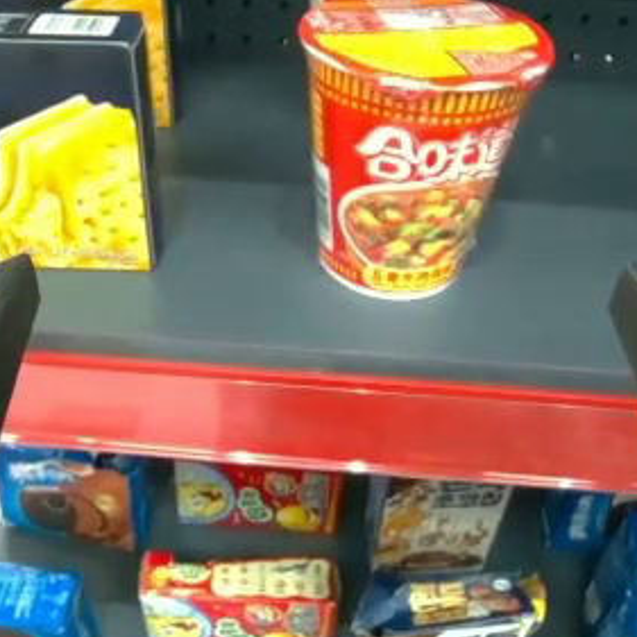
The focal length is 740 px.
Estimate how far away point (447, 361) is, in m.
0.28
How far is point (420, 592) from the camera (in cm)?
48.1
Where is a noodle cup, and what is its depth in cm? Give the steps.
Position in the image: (422, 137)
Endpoints: (313, 153), (514, 134)
Span in pixels = sqrt((514 - 313)^2 + (153 - 134)^2) = 202 px
True span: about 7.3 cm
Distance from the camera = focal length * true span / span in pixels = 740 * 7.3 / 202 = 26.7 cm
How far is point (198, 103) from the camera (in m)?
0.44
